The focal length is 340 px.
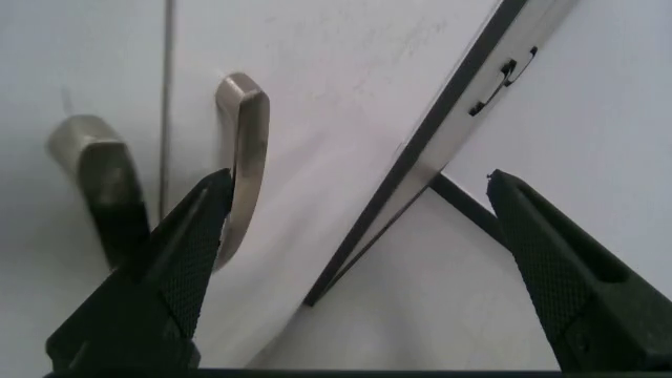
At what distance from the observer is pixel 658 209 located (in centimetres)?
92.0
